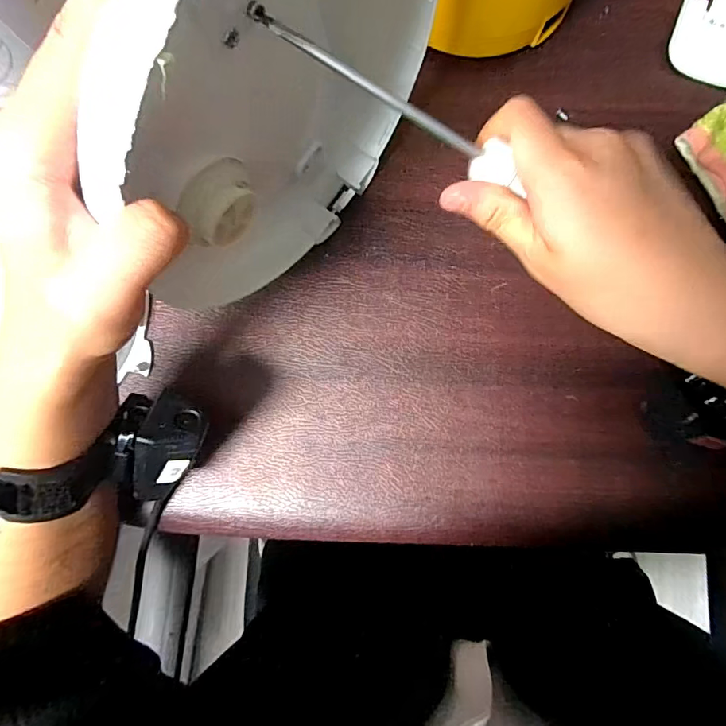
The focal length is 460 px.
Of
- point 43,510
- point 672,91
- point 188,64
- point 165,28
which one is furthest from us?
point 672,91

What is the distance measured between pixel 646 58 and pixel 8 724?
1.804ft

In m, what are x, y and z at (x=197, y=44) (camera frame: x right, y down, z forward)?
(-0.055, -0.108, 0.151)

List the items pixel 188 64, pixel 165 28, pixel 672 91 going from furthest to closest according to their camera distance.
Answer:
pixel 672 91 → pixel 188 64 → pixel 165 28

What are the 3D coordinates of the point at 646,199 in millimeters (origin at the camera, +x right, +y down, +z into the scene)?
(111, -64, 162)

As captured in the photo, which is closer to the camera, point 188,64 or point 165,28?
point 165,28

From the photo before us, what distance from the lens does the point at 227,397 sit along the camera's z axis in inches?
13.13

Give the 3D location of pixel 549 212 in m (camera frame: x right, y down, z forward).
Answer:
(0.075, -0.060, 0.170)

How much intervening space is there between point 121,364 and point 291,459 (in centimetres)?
13.3

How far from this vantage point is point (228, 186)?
20.6 cm

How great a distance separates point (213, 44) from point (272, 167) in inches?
4.55

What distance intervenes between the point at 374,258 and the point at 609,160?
18.9 centimetres

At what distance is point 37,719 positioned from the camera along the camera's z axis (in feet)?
0.802

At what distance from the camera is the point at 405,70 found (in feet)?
0.873

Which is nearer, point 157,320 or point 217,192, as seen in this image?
point 217,192

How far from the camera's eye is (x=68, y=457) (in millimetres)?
233

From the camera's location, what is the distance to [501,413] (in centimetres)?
31.5

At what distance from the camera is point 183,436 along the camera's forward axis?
25.9 cm

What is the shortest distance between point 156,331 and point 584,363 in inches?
11.83

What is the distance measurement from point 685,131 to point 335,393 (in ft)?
1.061

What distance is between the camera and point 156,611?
1.475 feet

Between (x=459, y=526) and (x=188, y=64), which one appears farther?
(x=459, y=526)

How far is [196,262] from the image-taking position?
260mm
